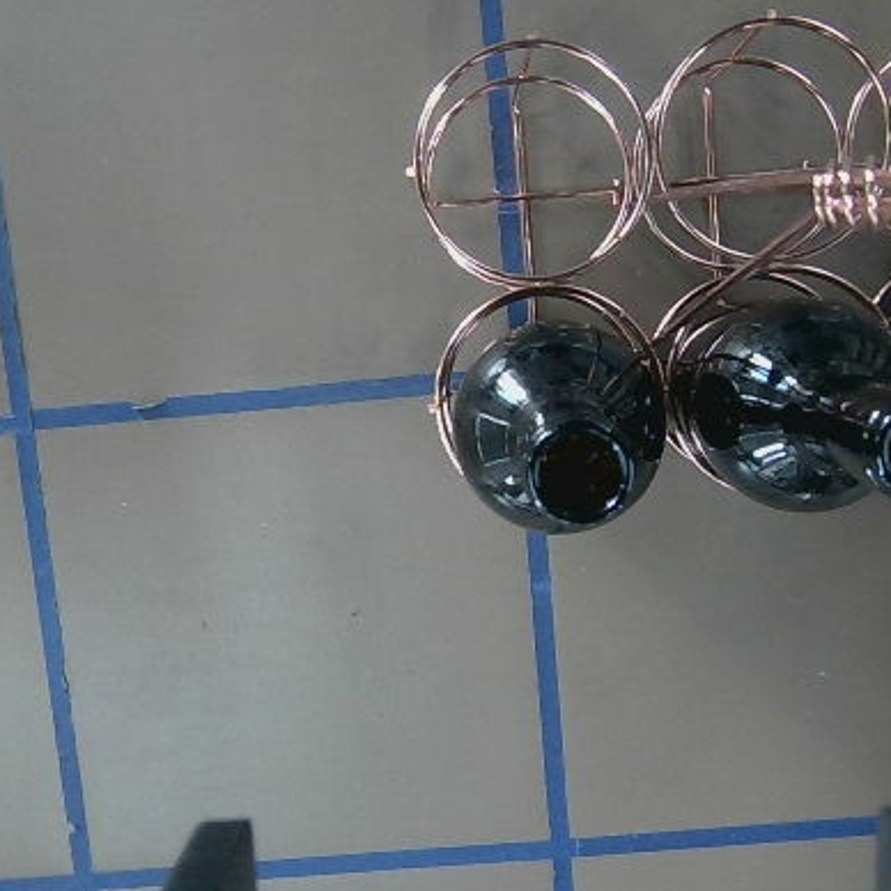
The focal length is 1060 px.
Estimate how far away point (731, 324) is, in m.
0.369
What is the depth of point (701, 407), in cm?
36.1
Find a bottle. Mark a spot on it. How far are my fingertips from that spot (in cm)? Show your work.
Where the fingertips would meet: pixel (560, 839), depth ≈ 16.0 cm
Bottle: pixel (563, 442), depth ≈ 25.4 cm
Forward = object depth − fingertip depth = 25.4 − 16.0 = 9.4 cm
Right of the fingertips ≈ 0.7 cm
Down from the fingertips ≈ -6.0 cm
Straight-line distance = √(forward² + right² + down²) = √(9.4² + 0.7² + (-6.0)²) = 11.2 cm
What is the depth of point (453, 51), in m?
0.491
